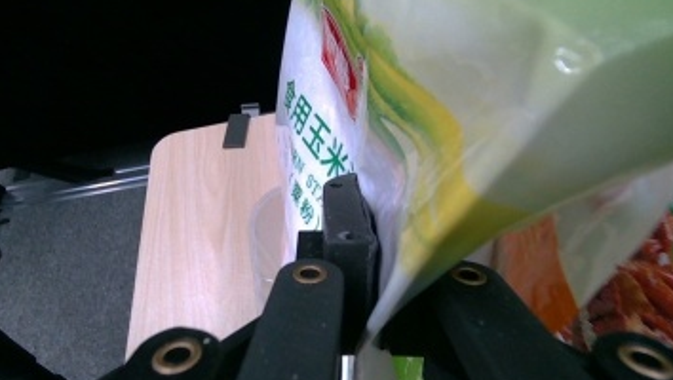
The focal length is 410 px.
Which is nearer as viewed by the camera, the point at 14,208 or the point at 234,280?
the point at 234,280

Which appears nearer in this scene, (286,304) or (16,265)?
(286,304)

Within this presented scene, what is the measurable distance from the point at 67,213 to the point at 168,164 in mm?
992

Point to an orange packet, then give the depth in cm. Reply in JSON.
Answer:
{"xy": [643, 282], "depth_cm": 20.4}

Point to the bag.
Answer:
[491, 71]

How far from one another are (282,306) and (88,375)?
3.544ft

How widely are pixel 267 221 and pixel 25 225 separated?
123.8cm

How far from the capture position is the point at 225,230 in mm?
343

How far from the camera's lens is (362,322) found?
0.271ft

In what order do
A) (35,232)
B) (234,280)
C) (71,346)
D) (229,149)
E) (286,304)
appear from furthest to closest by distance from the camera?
1. (35,232)
2. (71,346)
3. (229,149)
4. (234,280)
5. (286,304)

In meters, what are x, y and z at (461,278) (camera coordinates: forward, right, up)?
(0.075, 0.022, -0.016)

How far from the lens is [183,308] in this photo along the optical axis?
1.010ft

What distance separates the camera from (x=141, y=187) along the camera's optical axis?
3.914 ft

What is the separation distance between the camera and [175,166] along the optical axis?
0.388m

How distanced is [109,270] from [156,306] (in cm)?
87.6

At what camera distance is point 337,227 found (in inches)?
3.27

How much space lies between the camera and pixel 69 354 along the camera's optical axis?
0.936 metres

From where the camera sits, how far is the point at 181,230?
1.137 ft

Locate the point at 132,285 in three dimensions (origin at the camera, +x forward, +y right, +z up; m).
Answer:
(1.021, -0.511, -0.240)
